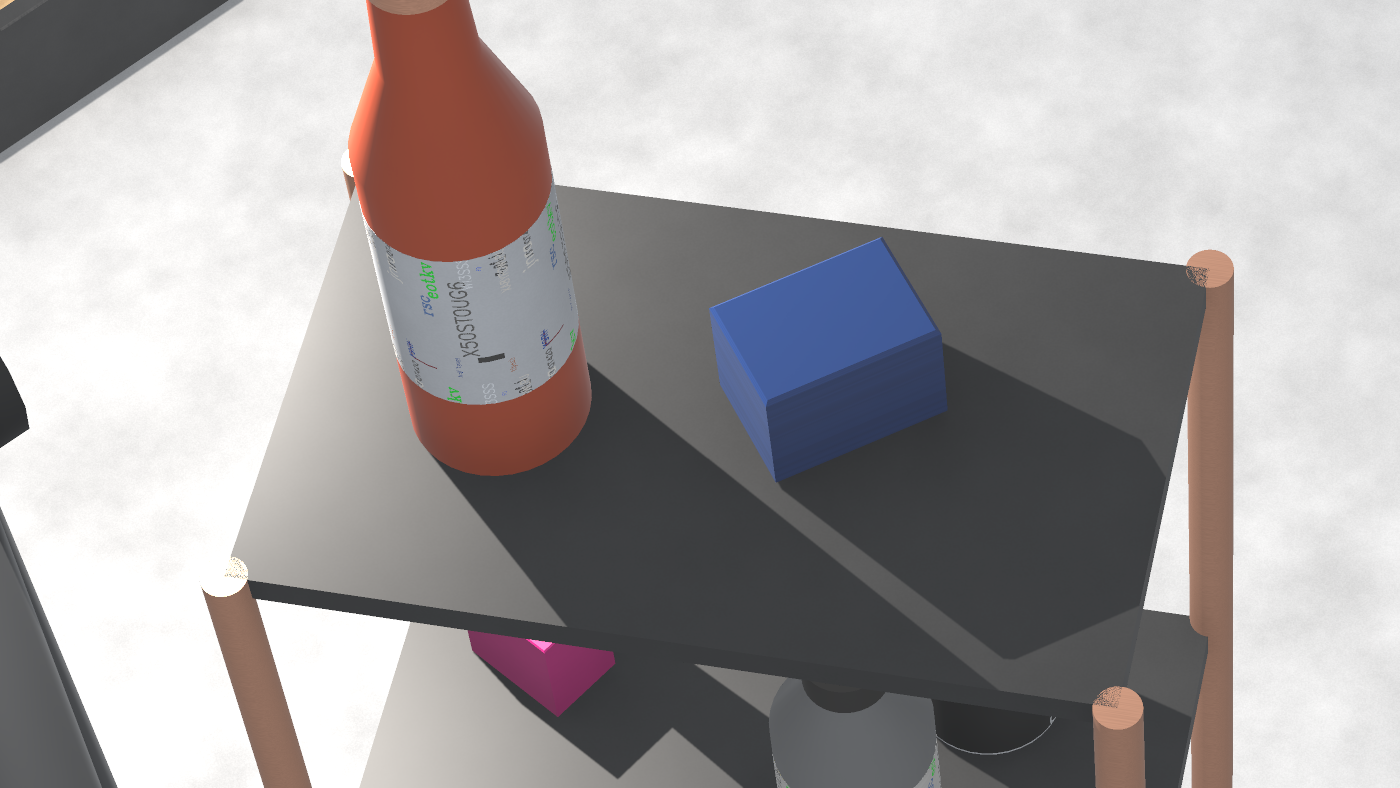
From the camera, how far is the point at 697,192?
2.450m

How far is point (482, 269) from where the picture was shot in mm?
1478

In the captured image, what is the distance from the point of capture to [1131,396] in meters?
1.563

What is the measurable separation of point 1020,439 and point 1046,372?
0.028 meters

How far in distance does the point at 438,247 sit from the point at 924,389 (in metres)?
0.177

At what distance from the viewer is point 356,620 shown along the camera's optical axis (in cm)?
231.7

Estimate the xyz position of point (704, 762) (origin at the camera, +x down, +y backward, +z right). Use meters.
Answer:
(0.133, -1.745, 0.002)

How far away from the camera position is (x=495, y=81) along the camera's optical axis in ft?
4.739

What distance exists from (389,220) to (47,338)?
99.5 centimetres

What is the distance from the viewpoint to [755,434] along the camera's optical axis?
1.554m

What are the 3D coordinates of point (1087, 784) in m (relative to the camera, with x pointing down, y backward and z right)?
(0.139, -1.725, 0.138)

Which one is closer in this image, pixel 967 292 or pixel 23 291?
pixel 967 292

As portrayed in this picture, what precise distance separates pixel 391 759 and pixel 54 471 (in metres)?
0.667

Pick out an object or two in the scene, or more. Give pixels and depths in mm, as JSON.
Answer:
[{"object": "block", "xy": [829, 359], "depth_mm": 1526}]

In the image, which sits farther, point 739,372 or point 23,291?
point 23,291

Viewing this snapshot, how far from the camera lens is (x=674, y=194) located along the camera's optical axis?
2451 mm

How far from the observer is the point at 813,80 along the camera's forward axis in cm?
248.6

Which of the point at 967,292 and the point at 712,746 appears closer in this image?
the point at 967,292
